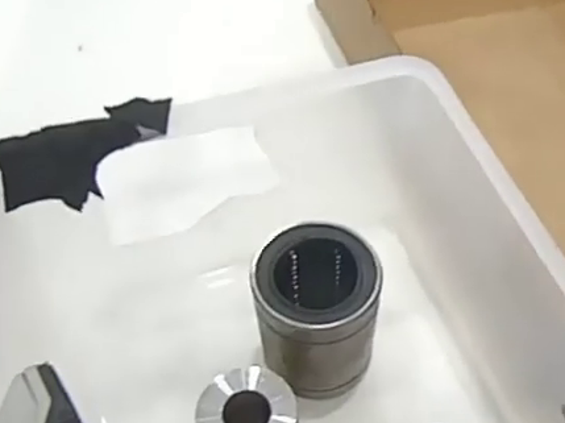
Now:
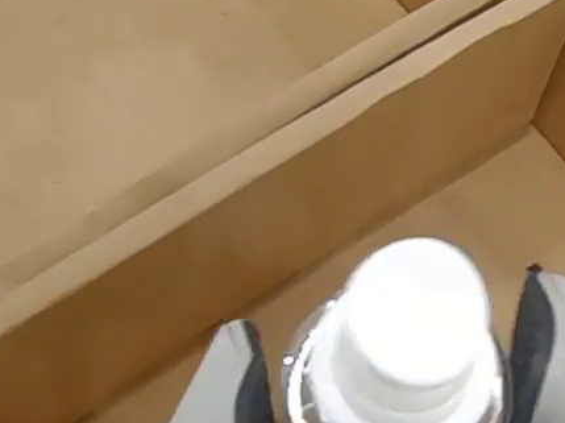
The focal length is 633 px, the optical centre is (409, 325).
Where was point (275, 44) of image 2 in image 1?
out of view
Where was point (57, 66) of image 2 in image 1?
out of view
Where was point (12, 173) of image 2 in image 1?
hidden
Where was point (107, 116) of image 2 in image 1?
out of view
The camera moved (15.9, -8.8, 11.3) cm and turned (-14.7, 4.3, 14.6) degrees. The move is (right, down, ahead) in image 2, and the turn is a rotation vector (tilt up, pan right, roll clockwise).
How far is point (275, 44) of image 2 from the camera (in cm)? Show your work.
Same point in image 1: out of view, so can't triangulate
Estimated depth ≈ 23.0 cm
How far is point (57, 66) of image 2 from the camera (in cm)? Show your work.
Same point in image 1: out of view, so can't triangulate
Estimated depth ≈ 22.2 cm
